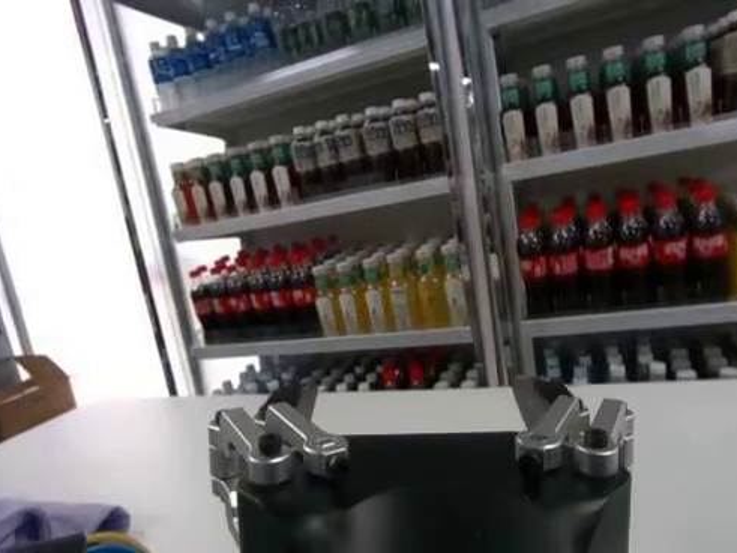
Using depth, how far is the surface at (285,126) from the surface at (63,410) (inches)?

79.4

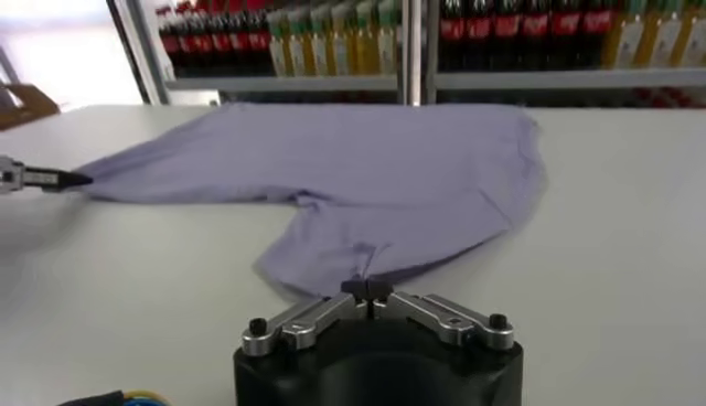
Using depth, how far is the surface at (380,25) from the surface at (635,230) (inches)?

37.5

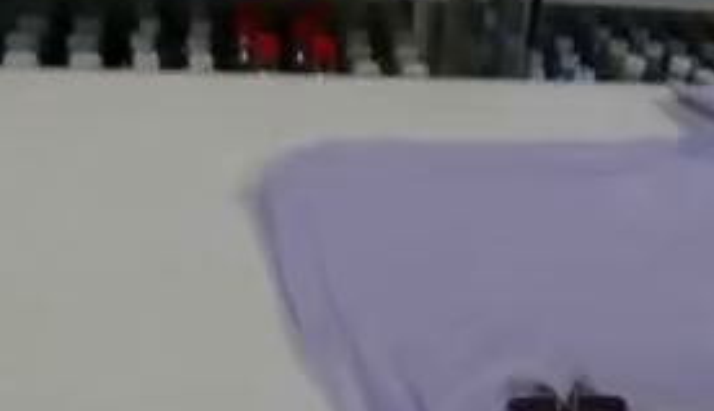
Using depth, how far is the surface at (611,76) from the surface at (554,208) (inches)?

33.9

